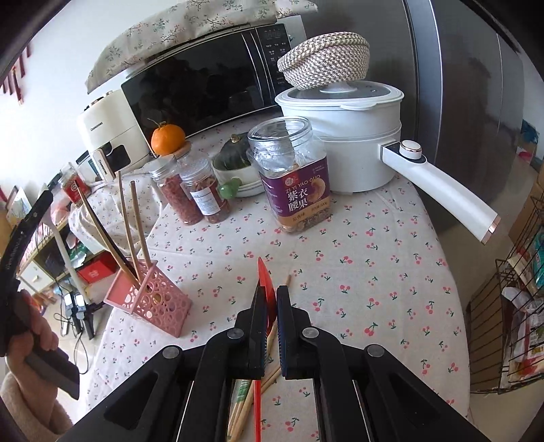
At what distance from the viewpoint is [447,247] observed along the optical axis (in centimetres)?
53.8

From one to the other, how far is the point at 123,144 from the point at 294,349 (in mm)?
709

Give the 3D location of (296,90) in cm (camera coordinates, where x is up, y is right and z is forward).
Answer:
(28.6, 4.4, 32.9)

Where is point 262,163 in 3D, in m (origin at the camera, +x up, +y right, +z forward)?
(0.099, -0.015, 0.262)

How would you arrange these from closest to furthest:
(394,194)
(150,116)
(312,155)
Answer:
(312,155) < (394,194) < (150,116)

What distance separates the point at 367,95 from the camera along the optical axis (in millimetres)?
248

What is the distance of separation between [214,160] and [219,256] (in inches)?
8.43

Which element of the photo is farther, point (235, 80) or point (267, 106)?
point (267, 106)

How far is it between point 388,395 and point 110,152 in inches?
29.79

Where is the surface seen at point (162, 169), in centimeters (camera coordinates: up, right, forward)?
(12.3, -19.5, 31.5)

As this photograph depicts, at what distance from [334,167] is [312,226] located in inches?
4.09

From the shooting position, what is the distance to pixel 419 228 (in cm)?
27.8

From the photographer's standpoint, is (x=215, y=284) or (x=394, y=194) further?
(x=394, y=194)

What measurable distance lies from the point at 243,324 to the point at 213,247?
0.295 meters

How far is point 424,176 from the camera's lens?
0.216 metres

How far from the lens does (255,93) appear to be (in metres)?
0.450

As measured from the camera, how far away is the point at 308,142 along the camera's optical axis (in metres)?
0.246

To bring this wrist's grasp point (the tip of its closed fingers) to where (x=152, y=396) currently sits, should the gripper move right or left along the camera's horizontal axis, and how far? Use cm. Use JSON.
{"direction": "left", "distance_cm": 3.6}

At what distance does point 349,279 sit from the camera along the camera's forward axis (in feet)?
0.864

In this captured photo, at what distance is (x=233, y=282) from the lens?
0.305 m

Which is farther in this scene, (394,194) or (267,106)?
(267,106)

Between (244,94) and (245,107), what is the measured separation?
0.039 metres

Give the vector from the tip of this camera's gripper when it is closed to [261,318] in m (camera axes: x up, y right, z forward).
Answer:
(0.003, -0.006, -0.045)

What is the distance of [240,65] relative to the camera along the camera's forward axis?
0.381m

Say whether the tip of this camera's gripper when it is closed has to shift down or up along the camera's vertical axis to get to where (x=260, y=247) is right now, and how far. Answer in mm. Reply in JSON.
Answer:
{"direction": "up", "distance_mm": 24}

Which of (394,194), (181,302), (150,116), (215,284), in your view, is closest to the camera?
(181,302)

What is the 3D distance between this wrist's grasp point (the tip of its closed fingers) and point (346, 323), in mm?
146
